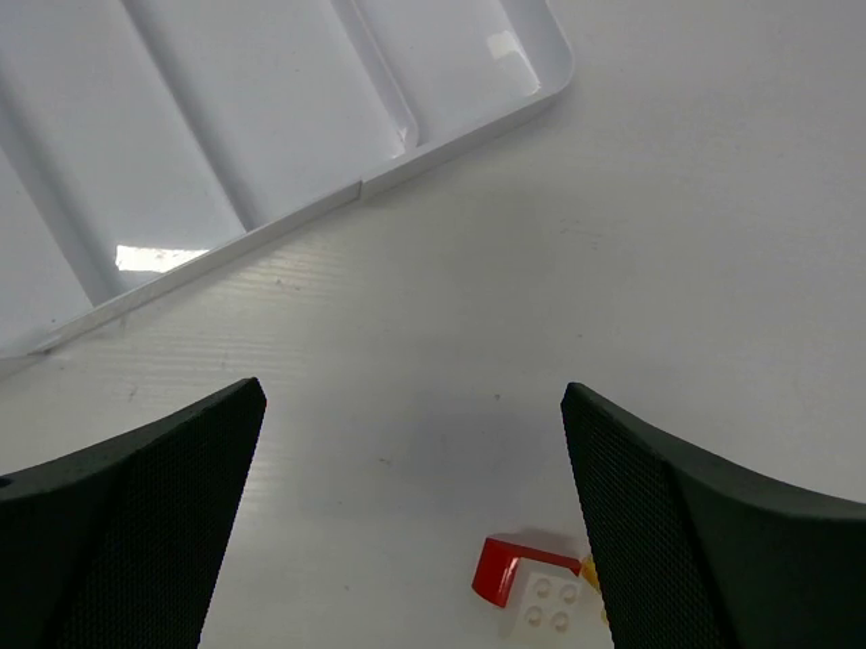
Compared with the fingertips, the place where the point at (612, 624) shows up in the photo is lower.
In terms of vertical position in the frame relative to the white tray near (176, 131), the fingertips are further down.
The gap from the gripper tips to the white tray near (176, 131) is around 226 millimeters.
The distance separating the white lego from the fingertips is 237 millimeters.
